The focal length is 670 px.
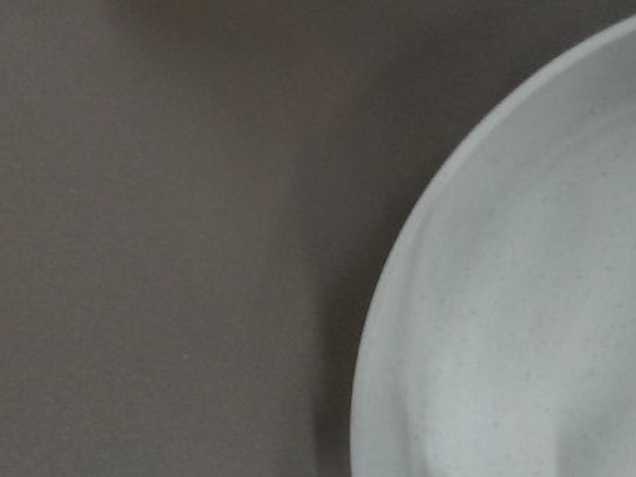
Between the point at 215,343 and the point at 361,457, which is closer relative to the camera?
the point at 361,457

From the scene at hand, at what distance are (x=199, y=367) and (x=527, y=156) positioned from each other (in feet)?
0.330

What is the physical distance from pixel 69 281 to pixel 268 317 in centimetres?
5.4

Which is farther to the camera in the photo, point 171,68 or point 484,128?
point 171,68

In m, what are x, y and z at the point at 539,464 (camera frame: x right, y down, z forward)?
(0.057, 0.058, 0.171)

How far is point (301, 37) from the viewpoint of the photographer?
174 mm

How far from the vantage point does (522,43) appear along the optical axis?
16.9cm

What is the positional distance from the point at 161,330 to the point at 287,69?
7.7 cm

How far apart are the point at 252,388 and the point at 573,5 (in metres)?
0.131

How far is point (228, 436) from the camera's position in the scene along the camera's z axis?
181mm

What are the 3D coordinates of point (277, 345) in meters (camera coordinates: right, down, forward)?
(-0.011, 0.029, 0.178)

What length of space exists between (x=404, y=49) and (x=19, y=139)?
105 mm

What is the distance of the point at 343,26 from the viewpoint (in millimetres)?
173

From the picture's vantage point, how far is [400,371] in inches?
6.37

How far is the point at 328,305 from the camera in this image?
0.580 feet

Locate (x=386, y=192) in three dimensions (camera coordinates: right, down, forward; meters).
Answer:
(0.018, -0.012, 0.174)

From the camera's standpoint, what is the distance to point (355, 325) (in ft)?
0.580

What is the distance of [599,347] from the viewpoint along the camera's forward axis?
0.168m

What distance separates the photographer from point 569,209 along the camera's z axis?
0.166 m

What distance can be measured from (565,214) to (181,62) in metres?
0.107

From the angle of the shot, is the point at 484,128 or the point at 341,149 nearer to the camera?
the point at 484,128
